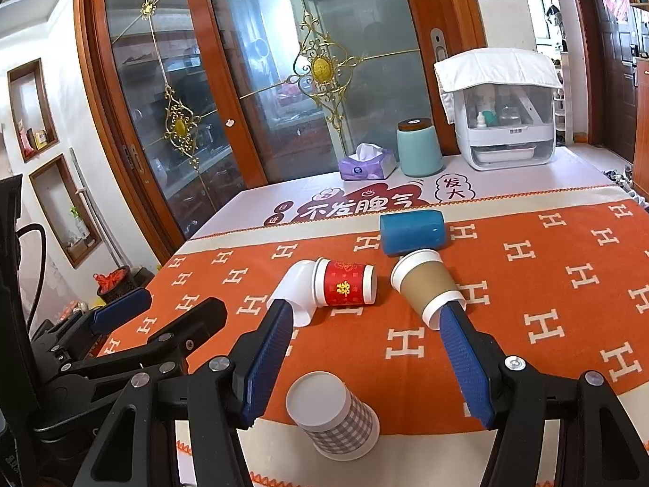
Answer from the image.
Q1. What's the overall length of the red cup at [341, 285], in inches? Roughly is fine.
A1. 3

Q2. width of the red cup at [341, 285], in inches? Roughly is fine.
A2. 2

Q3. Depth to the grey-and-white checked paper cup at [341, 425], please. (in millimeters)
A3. 195

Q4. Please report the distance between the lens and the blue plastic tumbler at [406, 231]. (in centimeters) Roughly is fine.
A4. 45

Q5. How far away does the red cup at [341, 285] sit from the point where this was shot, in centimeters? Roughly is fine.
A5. 37

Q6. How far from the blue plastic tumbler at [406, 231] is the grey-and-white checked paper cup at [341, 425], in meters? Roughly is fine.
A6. 0.31

